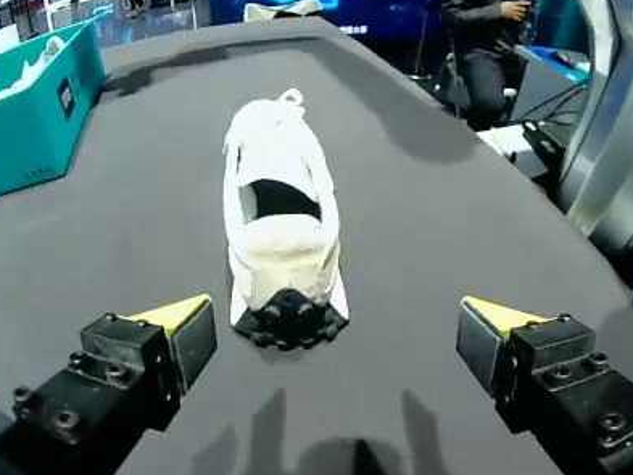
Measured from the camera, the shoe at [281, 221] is 183 millimeters away.
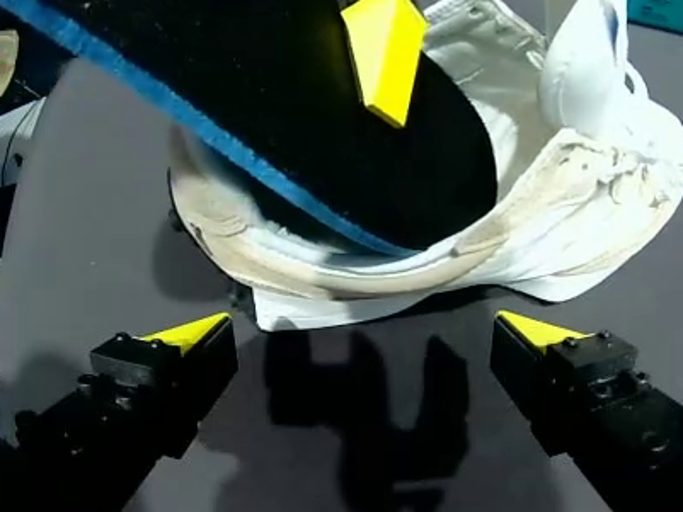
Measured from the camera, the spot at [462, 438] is 164 millimeters away.
